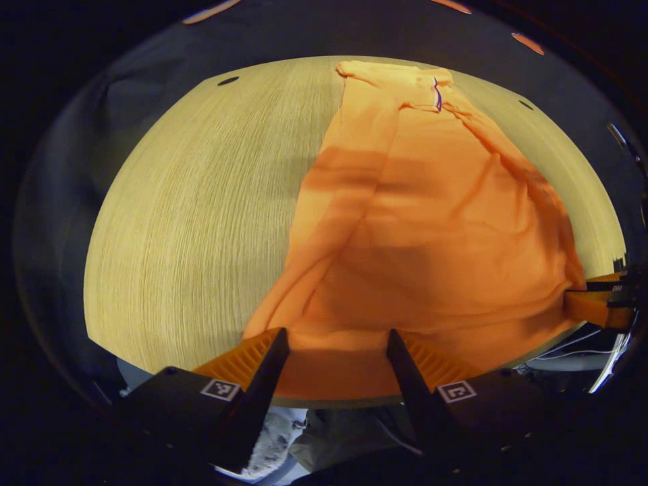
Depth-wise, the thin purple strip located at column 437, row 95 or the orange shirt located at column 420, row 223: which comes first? the orange shirt
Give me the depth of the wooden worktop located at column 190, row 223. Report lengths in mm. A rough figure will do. 196 millimetres
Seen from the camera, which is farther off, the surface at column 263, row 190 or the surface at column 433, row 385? the surface at column 263, row 190
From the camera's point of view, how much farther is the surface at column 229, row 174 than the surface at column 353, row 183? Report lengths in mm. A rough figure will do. 35 millimetres
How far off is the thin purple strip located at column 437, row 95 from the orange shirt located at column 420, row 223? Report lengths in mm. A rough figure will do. 278 millimetres
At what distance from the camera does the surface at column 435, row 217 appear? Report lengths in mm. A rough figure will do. 166 millimetres
